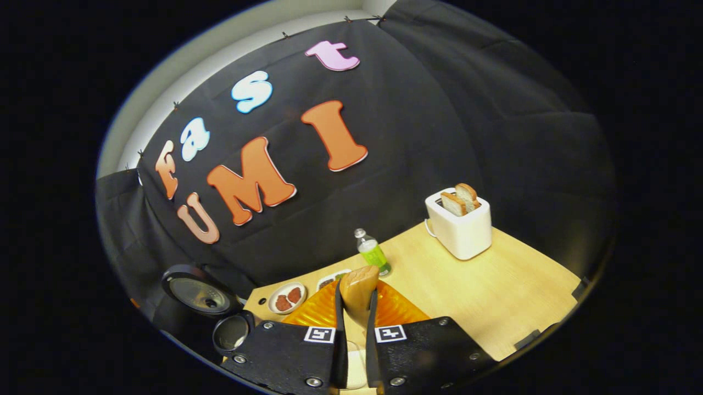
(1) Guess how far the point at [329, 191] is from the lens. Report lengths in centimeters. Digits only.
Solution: 72.3
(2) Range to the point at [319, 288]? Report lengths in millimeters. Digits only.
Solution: 612
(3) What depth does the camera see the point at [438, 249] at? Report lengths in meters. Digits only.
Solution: 0.523
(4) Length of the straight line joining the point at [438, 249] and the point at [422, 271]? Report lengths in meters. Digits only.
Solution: 0.110
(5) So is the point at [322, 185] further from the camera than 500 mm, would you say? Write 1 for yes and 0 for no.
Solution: 1
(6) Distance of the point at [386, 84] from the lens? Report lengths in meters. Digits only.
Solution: 0.596
